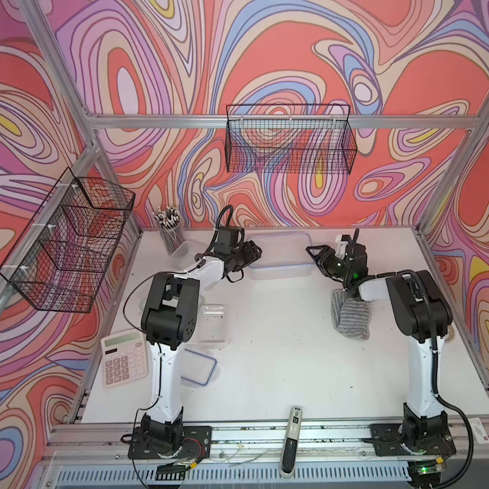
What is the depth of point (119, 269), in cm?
113.4
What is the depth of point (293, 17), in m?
0.746
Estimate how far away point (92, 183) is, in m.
0.939
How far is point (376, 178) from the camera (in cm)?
108.9
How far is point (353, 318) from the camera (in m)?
0.921
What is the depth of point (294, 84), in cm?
85.8
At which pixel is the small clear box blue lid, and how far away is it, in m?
(211, 330), 0.949 m
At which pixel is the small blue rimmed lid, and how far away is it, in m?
(195, 368), 0.872 m
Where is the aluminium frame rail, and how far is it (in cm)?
(93, 121), 89.4 cm
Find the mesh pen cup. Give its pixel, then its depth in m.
(168, 218), 1.007 m
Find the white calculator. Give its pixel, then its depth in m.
(123, 357), 0.863 m
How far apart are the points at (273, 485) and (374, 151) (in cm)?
100.8
